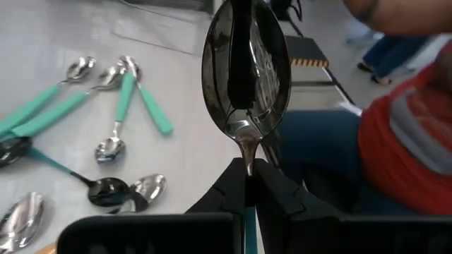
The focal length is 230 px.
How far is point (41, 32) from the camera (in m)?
0.444
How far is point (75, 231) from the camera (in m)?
0.035
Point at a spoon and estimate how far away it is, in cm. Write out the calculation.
Location: (22, 219)
Edges: (5, 214), (35, 232)
Size in pixels = sqrt((35 - 5)^2 + (232 - 214)^2) = 35 px
Physical size ≈ 4.0 cm
Depth = focal length * physical size / size in pixels = 230 * 4.0 / 35 = 26.3 cm
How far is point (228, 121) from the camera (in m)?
0.103
